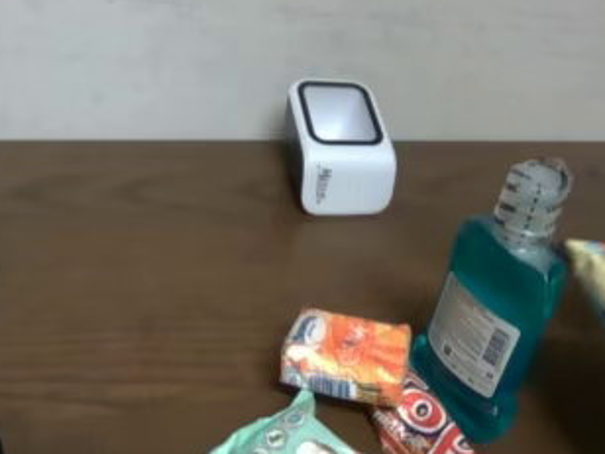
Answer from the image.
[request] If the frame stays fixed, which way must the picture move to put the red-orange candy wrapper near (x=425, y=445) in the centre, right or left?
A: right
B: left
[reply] B: left
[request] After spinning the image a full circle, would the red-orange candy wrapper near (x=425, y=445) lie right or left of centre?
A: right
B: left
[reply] A: right
